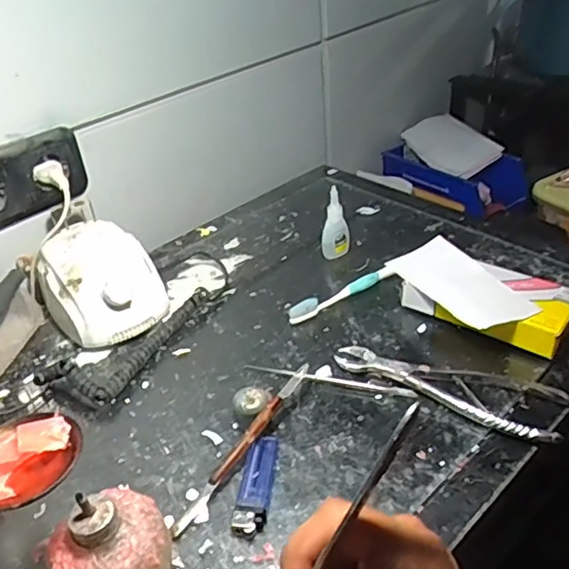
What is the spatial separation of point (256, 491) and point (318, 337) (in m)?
0.183

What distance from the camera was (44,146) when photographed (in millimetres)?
618

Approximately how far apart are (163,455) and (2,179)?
1.095 feet

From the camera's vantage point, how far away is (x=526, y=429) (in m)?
0.461

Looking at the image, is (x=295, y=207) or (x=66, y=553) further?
(x=295, y=207)

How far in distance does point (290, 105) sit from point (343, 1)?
261mm

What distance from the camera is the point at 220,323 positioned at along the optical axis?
612 millimetres

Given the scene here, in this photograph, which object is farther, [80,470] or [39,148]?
[39,148]

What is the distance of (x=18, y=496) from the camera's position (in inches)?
13.56

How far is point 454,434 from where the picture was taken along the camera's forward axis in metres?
0.472

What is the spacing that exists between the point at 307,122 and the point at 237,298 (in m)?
0.367

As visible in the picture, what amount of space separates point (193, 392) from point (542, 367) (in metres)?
0.310

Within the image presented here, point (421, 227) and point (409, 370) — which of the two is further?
point (421, 227)

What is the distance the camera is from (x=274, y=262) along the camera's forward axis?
0.699m

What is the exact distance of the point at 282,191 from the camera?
831 mm

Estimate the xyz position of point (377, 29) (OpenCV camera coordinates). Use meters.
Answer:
(0.160, -0.437, 1.015)

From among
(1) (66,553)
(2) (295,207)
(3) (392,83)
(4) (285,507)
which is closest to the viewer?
(1) (66,553)

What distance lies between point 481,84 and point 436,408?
2.618 feet

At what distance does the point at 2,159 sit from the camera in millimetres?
594

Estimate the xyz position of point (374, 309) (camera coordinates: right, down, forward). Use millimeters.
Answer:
(93, 26, 609)

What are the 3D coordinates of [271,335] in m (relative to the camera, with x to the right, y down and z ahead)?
(-0.013, 0.051, 0.588)

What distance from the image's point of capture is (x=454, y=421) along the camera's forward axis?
486 millimetres

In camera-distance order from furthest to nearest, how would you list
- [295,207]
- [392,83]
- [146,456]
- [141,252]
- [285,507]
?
[392,83]
[295,207]
[141,252]
[146,456]
[285,507]
